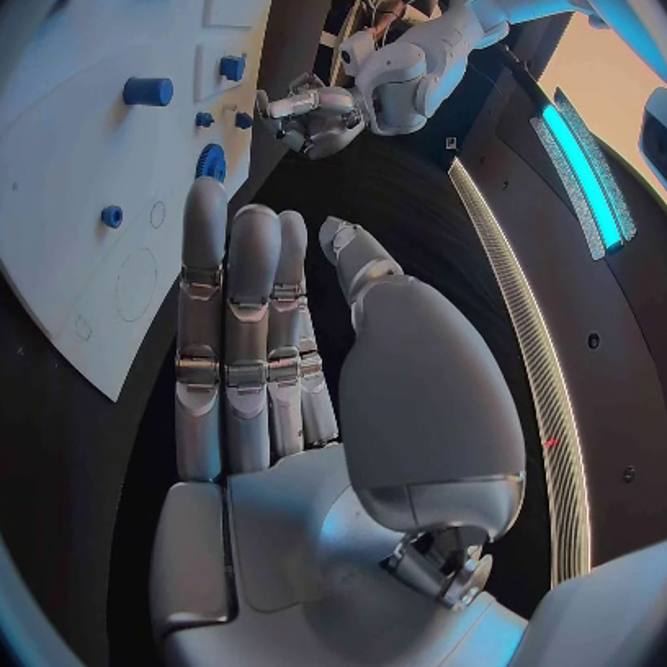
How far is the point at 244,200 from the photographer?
429 mm

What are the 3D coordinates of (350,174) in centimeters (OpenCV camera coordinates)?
(12.2, -92.6, 142.4)

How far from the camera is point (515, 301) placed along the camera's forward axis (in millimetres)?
1182

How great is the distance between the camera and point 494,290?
1.352m

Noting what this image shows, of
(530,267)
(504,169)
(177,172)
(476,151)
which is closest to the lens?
(177,172)

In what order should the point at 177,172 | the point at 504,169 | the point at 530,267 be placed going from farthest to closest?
the point at 504,169 → the point at 530,267 → the point at 177,172

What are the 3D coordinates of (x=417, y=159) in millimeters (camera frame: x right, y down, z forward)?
(958, -1584, 2079)

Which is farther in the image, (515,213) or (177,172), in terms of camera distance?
(515,213)

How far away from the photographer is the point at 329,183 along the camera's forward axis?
4.218 feet

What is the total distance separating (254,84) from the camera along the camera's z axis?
247 mm

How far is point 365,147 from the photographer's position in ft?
5.712

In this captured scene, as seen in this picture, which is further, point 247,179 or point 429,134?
point 429,134

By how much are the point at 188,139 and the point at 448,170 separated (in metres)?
2.982

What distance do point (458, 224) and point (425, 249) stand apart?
67.2cm

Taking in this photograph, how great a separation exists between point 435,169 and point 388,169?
3.094 ft

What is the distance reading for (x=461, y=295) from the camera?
1201 millimetres

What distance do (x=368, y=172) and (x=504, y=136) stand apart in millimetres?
1472

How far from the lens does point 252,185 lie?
1.456ft

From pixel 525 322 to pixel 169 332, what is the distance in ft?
5.506

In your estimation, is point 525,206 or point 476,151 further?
point 476,151

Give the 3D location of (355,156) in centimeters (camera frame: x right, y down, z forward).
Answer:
(18.2, -119.1, 160.0)

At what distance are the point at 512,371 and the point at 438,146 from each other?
235.8 cm

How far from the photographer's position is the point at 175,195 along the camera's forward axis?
191 millimetres
